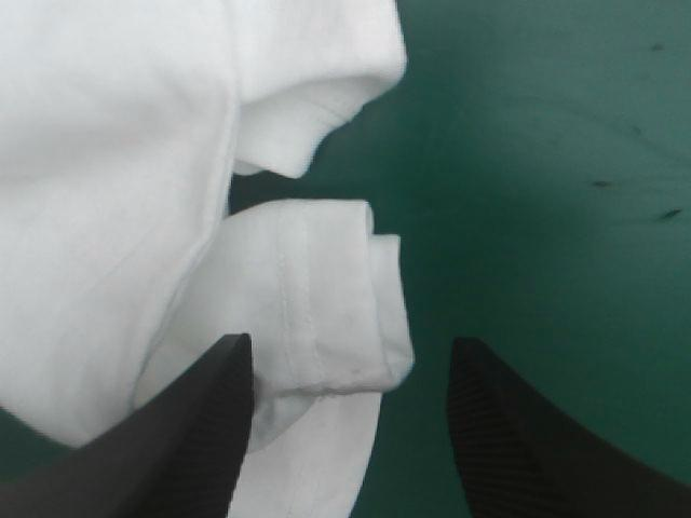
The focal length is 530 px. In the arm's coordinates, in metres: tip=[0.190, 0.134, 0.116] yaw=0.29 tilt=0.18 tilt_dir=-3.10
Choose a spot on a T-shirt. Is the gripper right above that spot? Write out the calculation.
T-shirt: pixel (324, 313)
Spot straight below the gripper: (356, 350)
Offset right in the picture ≈ -0.009 m
Offset up in the picture ≈ 0.009 m
Picture right, in the arm's axes = (cos(yaw), sin(yaw)) = (cos(0.29), sin(0.29)) = (0.958, 0.286)
Picture up, in the arm's axes = (-sin(yaw), cos(yaw)) = (-0.286, 0.958)
Move = offset right × picture right + offset up × picture up = -0.009 × (0.958, 0.286) + 0.009 × (-0.286, 0.958) = (-0.011, 0.006) m
New position = tip + move = (0.190, 0.134) + (-0.011, 0.006) = (0.179, 0.140) m
Length of the move = √((-0.011)² + 0.006²) = 0.013 m
Lined up (within 0.02 m)? 0.013 < 0.02, so yes
